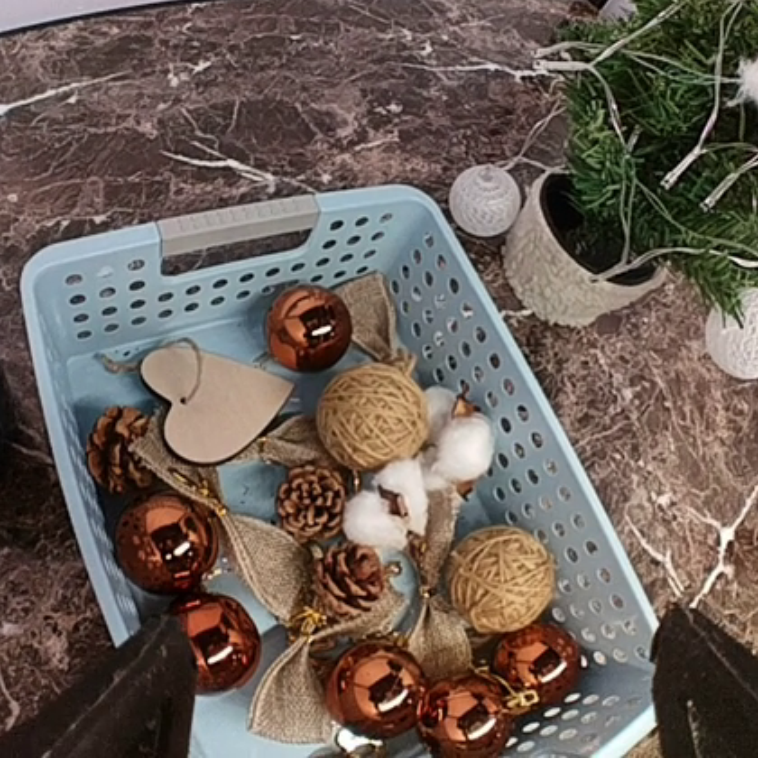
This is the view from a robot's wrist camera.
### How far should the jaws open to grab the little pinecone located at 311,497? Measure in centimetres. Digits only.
3.1

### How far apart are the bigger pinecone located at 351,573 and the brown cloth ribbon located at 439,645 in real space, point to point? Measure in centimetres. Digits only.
6.9

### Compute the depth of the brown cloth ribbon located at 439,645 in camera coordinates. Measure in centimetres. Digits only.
28.4

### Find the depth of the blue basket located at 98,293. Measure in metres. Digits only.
0.260

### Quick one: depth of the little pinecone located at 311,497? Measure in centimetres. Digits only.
27.5

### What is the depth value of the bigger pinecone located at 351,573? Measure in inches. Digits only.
10.3

